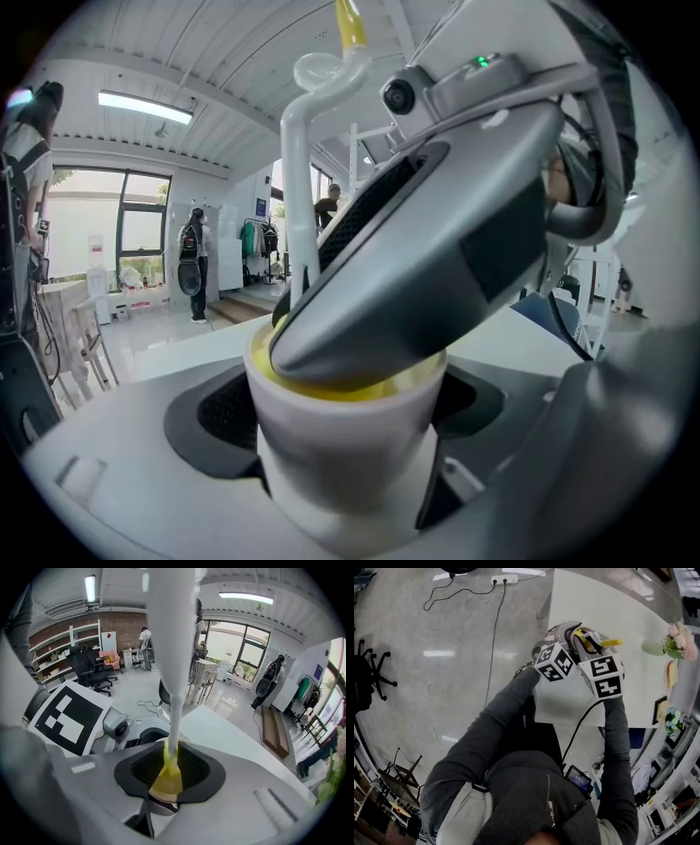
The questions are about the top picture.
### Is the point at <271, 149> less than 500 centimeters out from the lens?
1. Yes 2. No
1. Yes

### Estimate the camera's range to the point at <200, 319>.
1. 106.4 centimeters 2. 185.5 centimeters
2. 185.5 centimeters

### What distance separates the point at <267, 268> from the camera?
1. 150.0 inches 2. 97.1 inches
1. 150.0 inches

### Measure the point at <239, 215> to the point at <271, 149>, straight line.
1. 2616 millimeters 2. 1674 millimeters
2. 1674 millimeters

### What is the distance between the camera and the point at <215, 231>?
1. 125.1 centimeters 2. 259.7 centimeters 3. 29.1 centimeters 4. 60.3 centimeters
2. 259.7 centimeters

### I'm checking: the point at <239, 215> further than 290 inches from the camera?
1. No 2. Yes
1. No

